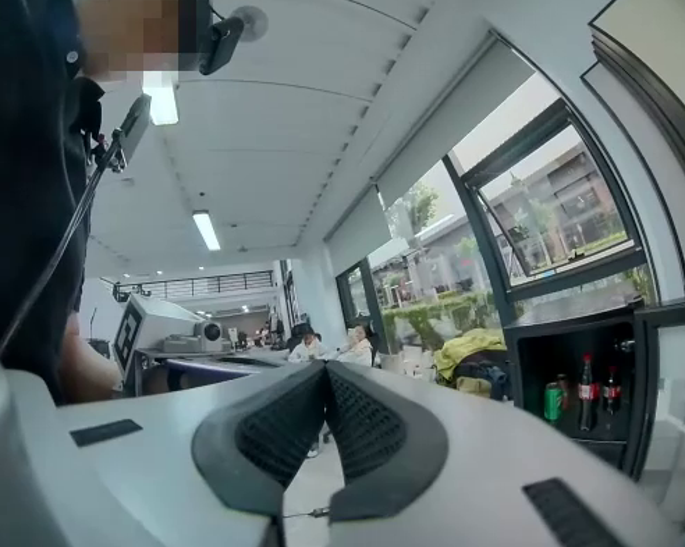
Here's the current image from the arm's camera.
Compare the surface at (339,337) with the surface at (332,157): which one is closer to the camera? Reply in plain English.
I'd say the surface at (332,157).
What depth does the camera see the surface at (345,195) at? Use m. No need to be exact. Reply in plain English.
About 2.5 meters.
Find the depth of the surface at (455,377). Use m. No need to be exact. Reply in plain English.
Close to 1.3 meters.
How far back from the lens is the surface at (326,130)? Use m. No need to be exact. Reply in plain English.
About 1.8 meters.
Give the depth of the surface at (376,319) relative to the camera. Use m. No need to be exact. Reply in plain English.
2.7 meters.
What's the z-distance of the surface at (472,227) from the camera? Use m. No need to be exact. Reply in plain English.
1.3 meters, roughly.
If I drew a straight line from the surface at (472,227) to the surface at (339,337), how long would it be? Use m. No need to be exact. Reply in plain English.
I'd say 2.6 meters.
